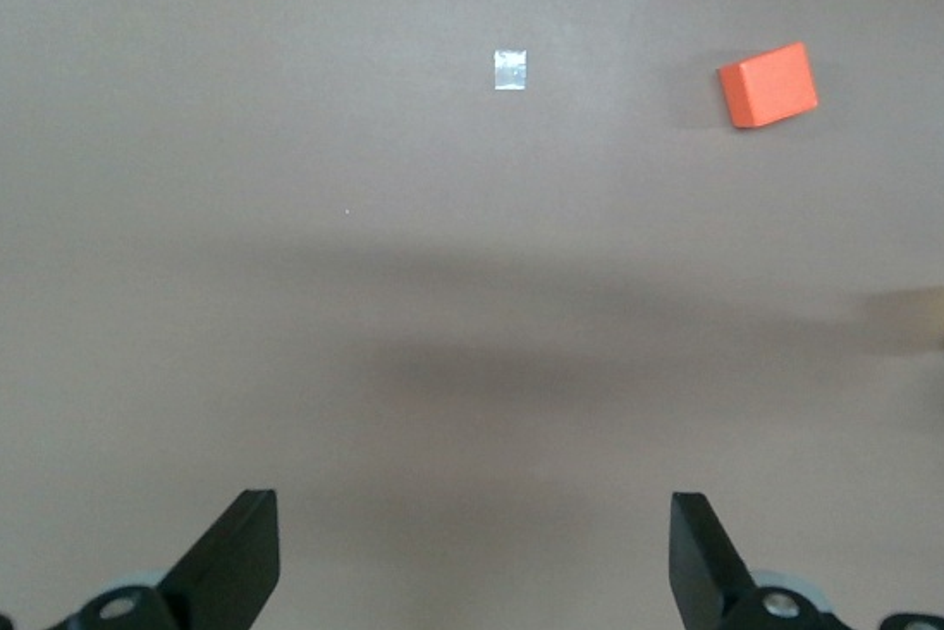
Operator: Does the orange-red cube located at (771,85) exceed the width that fits between gripper fingers opened to 1.3 inches? (Y/N)
Robot: Y
Operator: To be horizontally centred in the wrist-camera photo, does the orange-red cube located at (771,85) need to move right or left?
Robot: left
